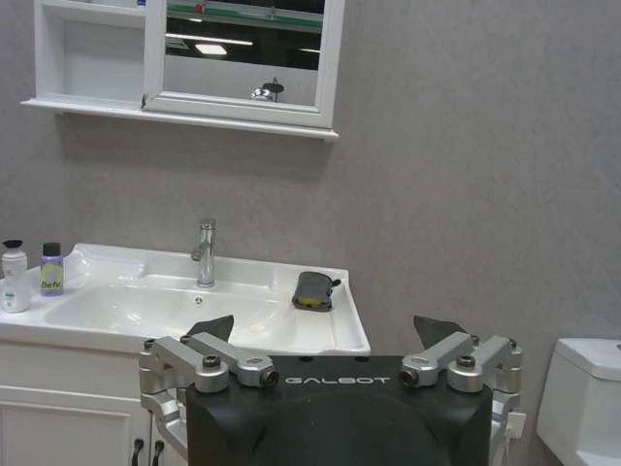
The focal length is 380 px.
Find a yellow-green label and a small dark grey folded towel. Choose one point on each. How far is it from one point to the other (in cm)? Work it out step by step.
Yellow-green label: at (51, 269), depth ≈ 85.4 cm
Small dark grey folded towel: at (312, 291), depth ≈ 98.0 cm
Gap across the image ≈ 59.9 cm
Depth gap = 98.0 - 85.4 = 12.6 cm
Distance = sqrt(gap across the image^2 + depth gap^2) = sqrt(59.9^2 + 12.6^2) = 61.2 cm
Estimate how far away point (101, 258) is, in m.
1.082
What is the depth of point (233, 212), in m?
1.092
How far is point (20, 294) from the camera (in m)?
0.761
